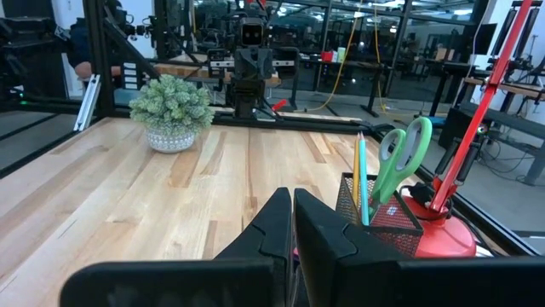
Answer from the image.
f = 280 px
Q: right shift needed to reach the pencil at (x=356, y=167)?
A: yes
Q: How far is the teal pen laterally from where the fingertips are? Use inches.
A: right: 3.4 inches
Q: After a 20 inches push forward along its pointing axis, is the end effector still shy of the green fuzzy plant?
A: no
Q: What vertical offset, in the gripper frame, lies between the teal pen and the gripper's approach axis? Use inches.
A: down: 3.8 inches
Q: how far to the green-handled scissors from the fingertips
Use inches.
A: around 8.8 inches
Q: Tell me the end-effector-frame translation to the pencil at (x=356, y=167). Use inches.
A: right: 3.4 inches, then down: 2.9 inches, then forward: 7.8 inches
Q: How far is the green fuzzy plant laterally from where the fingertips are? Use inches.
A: left: 7.4 inches
